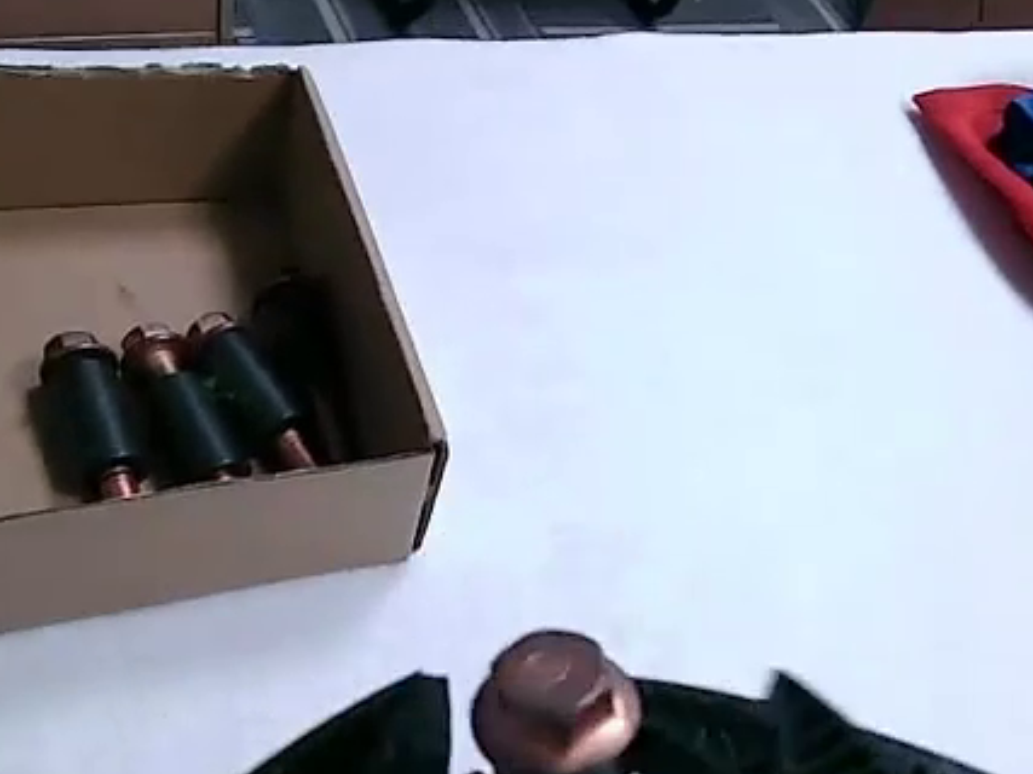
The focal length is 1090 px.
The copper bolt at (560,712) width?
~1.9 centimetres

